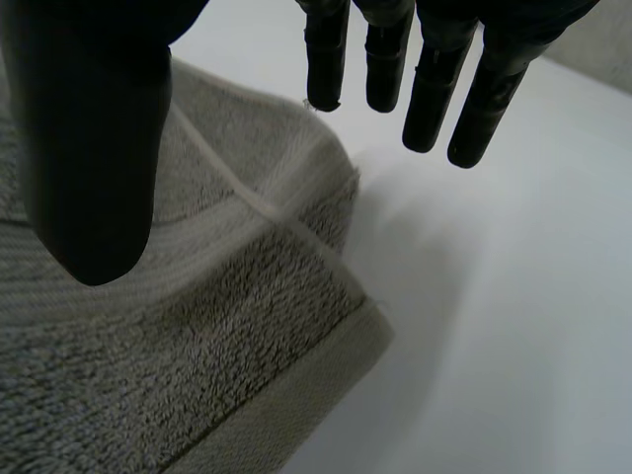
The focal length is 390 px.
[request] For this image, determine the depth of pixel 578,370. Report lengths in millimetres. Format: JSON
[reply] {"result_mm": 192}
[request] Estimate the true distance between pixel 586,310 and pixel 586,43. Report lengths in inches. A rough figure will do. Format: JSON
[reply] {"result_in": 17}
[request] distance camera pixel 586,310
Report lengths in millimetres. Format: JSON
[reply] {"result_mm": 219}
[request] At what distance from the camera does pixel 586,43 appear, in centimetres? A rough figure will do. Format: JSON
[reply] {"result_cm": 48}
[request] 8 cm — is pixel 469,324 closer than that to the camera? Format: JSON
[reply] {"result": false}
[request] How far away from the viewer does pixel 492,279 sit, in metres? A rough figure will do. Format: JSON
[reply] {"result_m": 0.22}
